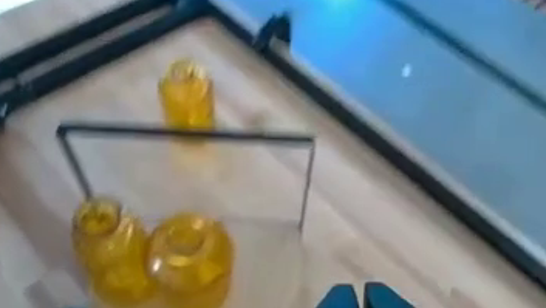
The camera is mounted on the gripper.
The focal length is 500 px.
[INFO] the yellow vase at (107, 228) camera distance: 381 millimetres
